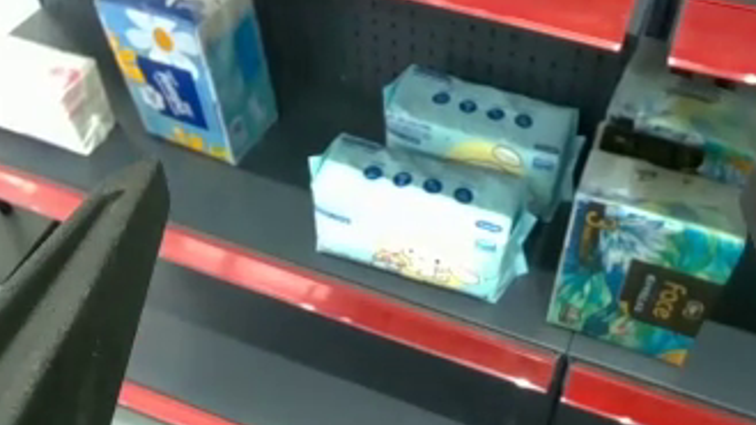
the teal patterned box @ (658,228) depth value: 575 mm.
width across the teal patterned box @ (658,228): 127 mm.
